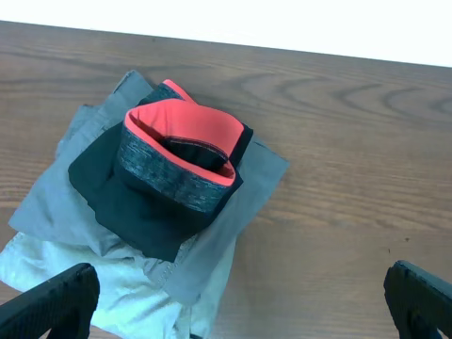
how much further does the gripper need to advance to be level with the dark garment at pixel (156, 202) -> 21cm.
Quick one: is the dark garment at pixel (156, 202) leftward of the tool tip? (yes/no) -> Yes.
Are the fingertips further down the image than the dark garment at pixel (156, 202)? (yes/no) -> Yes.
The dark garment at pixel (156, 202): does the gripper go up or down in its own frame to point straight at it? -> Down.
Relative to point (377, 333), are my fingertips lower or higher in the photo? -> Higher.
